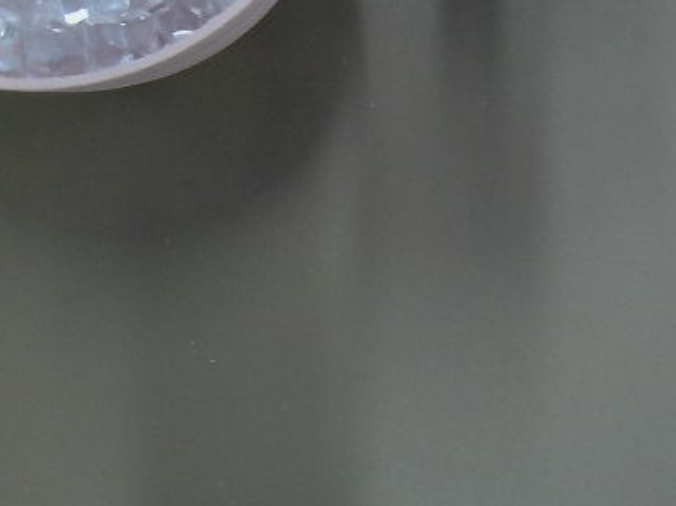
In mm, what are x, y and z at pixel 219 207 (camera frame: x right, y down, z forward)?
(-50, -19, 362)

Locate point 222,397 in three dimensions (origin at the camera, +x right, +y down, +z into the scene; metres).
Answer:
(-0.048, 0.061, 0.360)

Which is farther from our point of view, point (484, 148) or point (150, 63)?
point (484, 148)

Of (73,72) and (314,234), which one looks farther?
(314,234)

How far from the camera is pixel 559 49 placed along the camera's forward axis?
34.9cm

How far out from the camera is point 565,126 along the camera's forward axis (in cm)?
34.8

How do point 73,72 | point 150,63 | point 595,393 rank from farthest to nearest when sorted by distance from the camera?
point 595,393
point 73,72
point 150,63

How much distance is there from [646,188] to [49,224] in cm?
25.4

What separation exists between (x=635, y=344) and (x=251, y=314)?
16.3cm

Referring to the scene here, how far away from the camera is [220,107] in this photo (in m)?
0.363

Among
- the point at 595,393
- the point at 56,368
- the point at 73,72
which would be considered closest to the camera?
the point at 73,72

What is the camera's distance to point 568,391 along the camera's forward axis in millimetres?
345

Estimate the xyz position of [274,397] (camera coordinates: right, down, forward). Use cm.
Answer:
(-2.6, 6.1, 35.8)

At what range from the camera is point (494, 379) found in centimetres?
34.8

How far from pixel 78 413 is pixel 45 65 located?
0.497 feet

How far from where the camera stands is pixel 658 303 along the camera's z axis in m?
0.342

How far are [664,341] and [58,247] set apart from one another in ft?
0.854

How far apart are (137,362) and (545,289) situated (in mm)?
176

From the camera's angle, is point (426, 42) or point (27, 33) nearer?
point (27, 33)

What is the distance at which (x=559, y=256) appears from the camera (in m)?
0.347

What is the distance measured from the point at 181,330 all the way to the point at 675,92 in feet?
0.766

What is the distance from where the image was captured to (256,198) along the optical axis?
0.360 m

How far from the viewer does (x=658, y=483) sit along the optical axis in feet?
1.117
